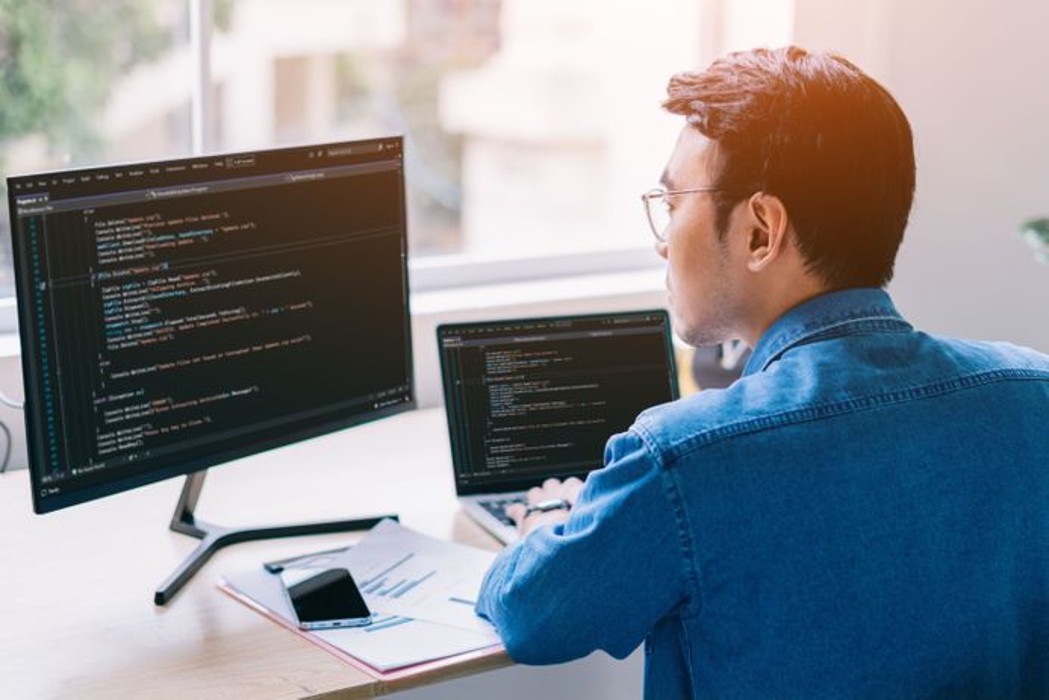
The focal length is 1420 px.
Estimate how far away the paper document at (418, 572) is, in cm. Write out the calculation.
Edge pixels: (344, 553), (497, 639)
Physical span across the view ~ 21.5 cm
Span in the image = sqrt((497 - 344)**2 + (639 - 553)**2) = 176 px
Depth = focal length * physical span / span in the image = 1420 * 21.5 / 176 = 173.5 cm
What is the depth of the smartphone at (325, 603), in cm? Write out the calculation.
Edge pixels: (280, 572), (370, 622)
Physical span across the view ~ 11.9 cm
Span in the image = sqrt((370 - 280)**2 + (622 - 572)**2) = 103 px
Depth = focal length * physical span / span in the image = 1420 * 11.9 / 103 = 164.1 cm
